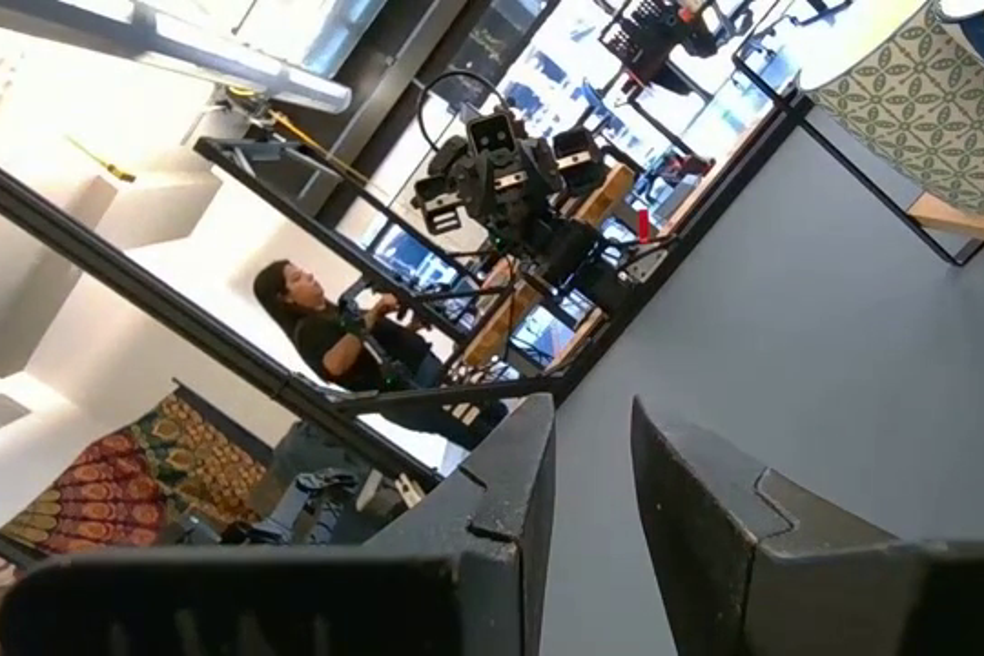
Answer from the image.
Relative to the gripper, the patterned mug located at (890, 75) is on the right.
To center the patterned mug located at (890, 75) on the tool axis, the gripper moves 128 millimeters right and 69 millimeters up.
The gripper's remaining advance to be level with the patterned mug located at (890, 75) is 164 millimeters.
